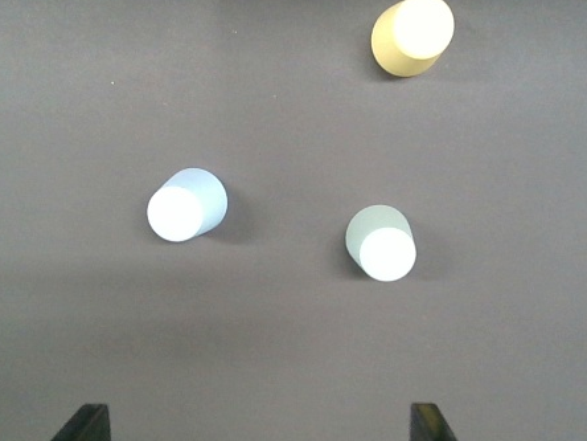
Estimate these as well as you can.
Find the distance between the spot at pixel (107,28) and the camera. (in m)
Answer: 0.567 m
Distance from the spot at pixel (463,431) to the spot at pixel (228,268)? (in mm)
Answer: 364 mm
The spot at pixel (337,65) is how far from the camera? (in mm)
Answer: 568 mm
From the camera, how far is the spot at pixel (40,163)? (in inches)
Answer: 23.4 in
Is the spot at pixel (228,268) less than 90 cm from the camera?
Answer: Yes
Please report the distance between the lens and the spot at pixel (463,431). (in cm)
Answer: 64.2 cm
